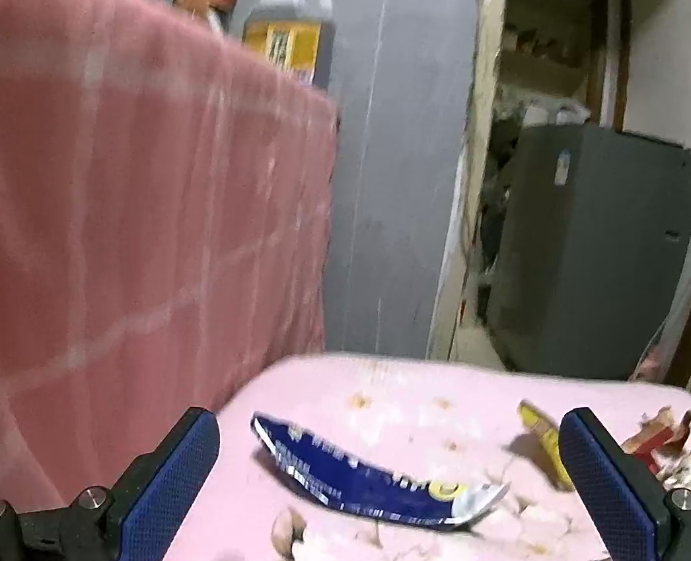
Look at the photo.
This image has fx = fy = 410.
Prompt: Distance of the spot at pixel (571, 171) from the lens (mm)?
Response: 947 mm.

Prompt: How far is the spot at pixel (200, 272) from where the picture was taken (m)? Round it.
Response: 0.22 m.

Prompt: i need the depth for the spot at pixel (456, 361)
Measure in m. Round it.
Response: 1.36 m.

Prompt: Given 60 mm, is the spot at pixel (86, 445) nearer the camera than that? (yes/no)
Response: No.

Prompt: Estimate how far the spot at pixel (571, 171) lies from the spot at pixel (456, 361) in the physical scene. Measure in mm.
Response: 750 mm.

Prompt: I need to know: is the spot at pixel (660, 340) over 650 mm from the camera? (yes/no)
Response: Yes.

